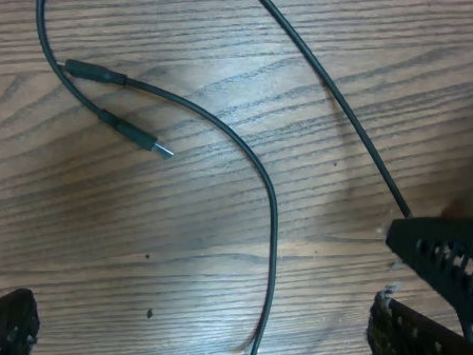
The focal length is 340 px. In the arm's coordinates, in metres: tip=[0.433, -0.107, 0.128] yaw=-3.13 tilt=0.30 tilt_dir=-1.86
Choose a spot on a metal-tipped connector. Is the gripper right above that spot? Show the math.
Metal-tipped connector: pixel (158, 148)
Where the gripper would land: (187, 207)
Error right in the picture ~ -0.018 m
Error up in the picture ~ 0.038 m
Picture right, in the arm's axes = (cos(yaw), sin(yaw)) = (cos(-3.13), sin(-3.13)) = (-1.000, -0.012)
Picture up, in the arm's axes = (-sin(yaw), cos(yaw)) = (0.012, -1.000)
Move = error right * picture right + error up * picture up = -0.018 * (-1.000, -0.012) + 0.038 * (0.012, -1.000) = (0.018, -0.038) m
New position = tip + move = (0.433, -0.107) + (0.018, -0.038) = (0.451, -0.145) m
Length of the move = sqrt(0.018**2 + (-0.038)**2) = 0.042 m
Lined up (within 0.02 m)? 0.042 >= 0.02, so no
